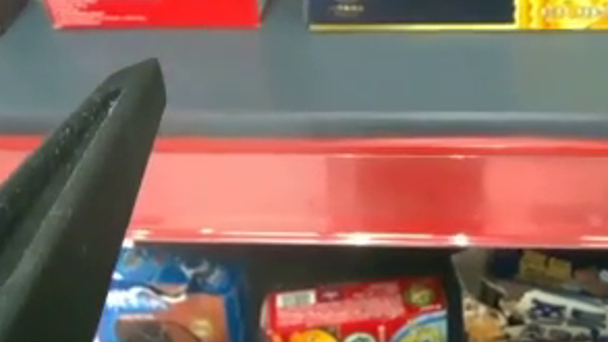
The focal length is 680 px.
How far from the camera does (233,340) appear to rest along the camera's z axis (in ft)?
1.947

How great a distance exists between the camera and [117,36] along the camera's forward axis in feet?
0.914

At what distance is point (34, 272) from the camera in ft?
0.274

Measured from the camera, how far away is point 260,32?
27.8 centimetres

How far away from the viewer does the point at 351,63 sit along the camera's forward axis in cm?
26.4

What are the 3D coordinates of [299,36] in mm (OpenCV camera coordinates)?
(-1, -55, 277)

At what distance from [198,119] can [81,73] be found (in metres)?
0.056

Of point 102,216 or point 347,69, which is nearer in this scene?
point 102,216

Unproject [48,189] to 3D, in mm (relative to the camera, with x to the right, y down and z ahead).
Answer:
(-35, 2, 98)

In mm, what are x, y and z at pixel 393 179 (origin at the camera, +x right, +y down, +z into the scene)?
(32, 3, 235)

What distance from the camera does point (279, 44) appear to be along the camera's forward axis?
0.273 metres

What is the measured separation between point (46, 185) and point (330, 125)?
150mm

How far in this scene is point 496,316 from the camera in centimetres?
50.9

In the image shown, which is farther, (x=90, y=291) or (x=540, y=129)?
(x=540, y=129)

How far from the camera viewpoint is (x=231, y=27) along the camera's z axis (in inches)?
11.01

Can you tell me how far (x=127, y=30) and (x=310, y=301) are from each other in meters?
0.336

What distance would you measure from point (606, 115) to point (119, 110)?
18.5 cm

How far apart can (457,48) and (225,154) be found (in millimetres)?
104

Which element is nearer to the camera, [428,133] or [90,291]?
[90,291]

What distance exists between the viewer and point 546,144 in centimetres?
22.7

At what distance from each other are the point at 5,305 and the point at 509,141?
18.3 centimetres
